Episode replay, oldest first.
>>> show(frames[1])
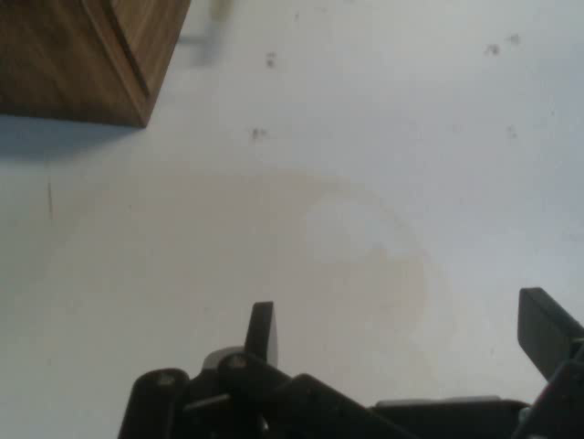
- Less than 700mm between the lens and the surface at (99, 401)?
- Yes
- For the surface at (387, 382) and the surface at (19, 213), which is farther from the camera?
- The surface at (19, 213)
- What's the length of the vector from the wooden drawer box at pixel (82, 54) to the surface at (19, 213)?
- Approximately 117mm
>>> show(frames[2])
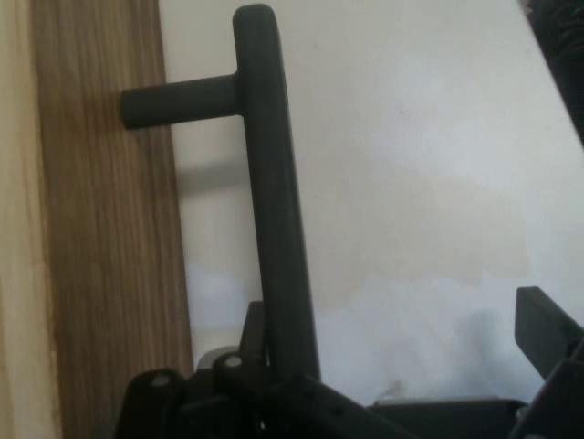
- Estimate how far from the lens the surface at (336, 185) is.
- Approximately 242mm
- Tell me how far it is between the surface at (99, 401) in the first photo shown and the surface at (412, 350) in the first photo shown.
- Approximately 181mm
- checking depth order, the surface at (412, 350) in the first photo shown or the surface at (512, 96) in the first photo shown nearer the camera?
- The surface at (412, 350) in the first photo shown
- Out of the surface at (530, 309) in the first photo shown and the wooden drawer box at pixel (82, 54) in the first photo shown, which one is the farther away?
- The wooden drawer box at pixel (82, 54) in the first photo shown
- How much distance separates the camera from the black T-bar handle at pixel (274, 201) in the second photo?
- Approximately 165mm
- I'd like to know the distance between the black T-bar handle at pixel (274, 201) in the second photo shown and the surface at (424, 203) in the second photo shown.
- Approximately 93mm
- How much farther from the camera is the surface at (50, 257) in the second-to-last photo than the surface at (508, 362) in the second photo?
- 136mm
